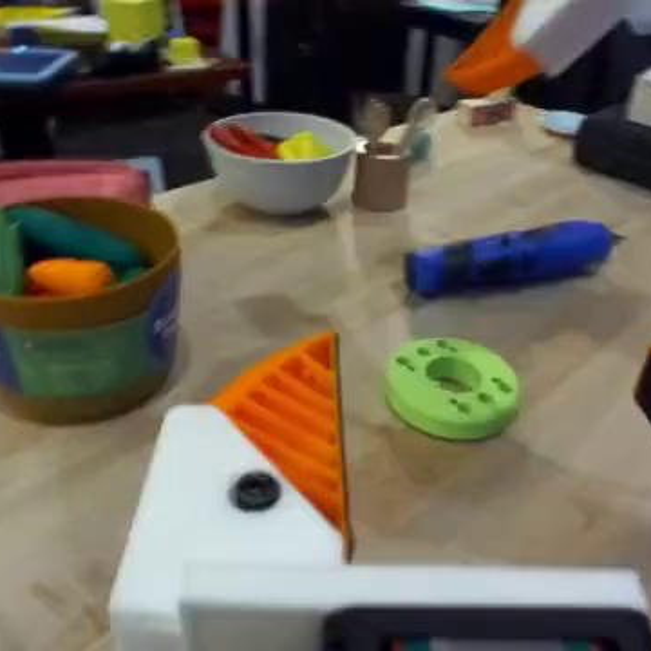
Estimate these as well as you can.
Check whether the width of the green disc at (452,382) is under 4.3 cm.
no
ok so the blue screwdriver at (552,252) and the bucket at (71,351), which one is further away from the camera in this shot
The farther one is the blue screwdriver.
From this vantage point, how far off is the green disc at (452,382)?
That's 0.459 m.
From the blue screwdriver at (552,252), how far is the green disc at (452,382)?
Looks like 0.184 m.
